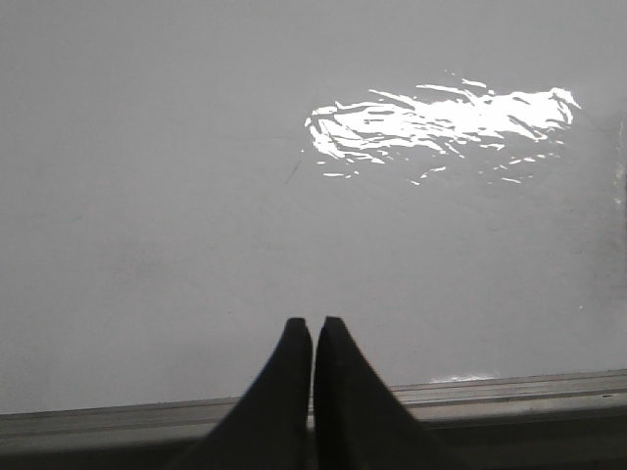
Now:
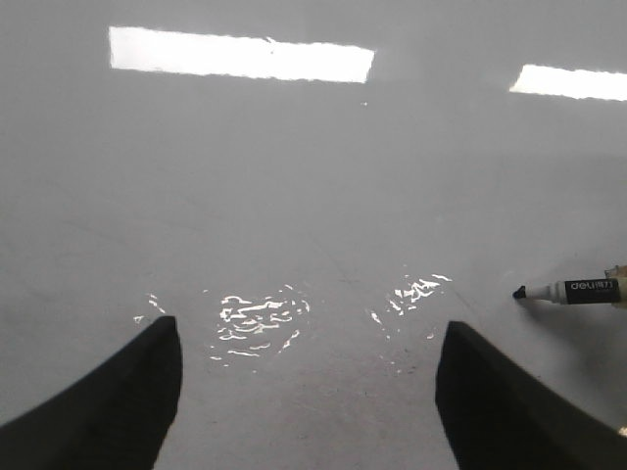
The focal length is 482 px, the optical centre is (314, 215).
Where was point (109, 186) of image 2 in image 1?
[397, 69]
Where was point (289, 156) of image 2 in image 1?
[531, 39]
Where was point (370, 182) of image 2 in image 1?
[610, 53]
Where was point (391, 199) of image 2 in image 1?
out of view
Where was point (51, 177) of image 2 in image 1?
[360, 66]
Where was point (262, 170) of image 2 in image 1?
[509, 51]
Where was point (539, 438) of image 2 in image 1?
on the gripper
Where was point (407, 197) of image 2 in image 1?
out of view
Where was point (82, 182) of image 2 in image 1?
[379, 68]
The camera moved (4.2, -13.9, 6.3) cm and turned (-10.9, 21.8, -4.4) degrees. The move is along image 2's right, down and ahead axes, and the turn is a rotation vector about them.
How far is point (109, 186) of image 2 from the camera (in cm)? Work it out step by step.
Same point in image 1: (397, 69)
Lens distortion: small
With the camera's turn undone = (397, 69) rotated by (10.9, -21.8, 4.4) degrees = (226, -40)
Disparity in y = -40 - 186 = -226 px
Pixels from centre = -40 - 215 = -255 px
Depth = (focal length * move down - pixels from centre * move ahead) / disparity = (482 * (-13.9) - (-255) * 6.3) / (-226) = (-6699.8 - (-1606.5)) / (-226) = -5093.3 / (-226) = 22.5 cm
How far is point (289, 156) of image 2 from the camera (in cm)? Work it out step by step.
Same point in image 1: (531, 39)
Lens distortion: small
With the camera's turn undone = (531, 39) rotated by (10.9, -21.8, 4.4) degrees = (359, -40)
Disparity in y = -40 - 156 = -196 px
Pixels from centre = -40 - 215 = -255 px
Depth = (focal length * move down - pixels from centre * move ahead) / disparity = (482 * (-13.9) - (-255) * 6.3) / (-196) = (-6699.8 - (-1606.5)) / (-196) = -5093.3 / (-196) = 26.0 cm
